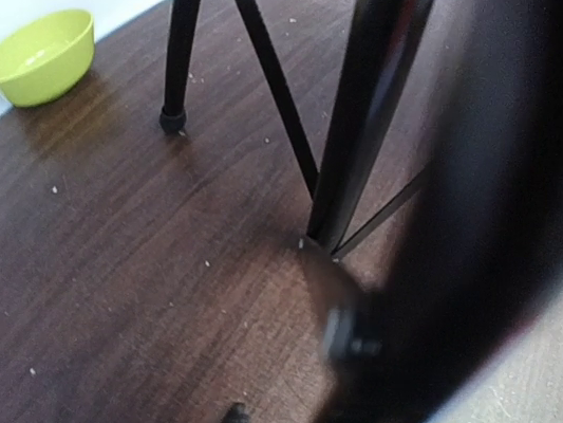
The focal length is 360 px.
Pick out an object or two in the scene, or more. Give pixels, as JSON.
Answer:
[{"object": "small green bowl", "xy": [40, 56]}]

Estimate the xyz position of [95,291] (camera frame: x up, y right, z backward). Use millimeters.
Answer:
(-44, -106, -180)

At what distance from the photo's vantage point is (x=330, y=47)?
0.316 meters

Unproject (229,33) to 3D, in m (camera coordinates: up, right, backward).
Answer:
(0.177, -0.051, -0.322)

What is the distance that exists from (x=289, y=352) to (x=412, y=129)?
0.190 meters

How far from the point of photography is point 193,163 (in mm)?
231

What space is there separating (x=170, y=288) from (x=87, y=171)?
111 mm

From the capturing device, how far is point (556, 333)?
0.176m

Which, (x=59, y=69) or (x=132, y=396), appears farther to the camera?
(x=59, y=69)

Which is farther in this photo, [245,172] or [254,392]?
[245,172]

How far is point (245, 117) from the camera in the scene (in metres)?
0.256

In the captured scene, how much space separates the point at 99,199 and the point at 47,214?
0.041 metres

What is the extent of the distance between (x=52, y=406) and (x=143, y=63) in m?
0.281

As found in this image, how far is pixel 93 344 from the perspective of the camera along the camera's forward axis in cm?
16.4

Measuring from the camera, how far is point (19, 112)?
0.849 feet

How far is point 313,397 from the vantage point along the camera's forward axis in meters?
0.158

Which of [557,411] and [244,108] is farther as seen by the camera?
[244,108]

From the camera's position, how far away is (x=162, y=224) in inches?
8.08
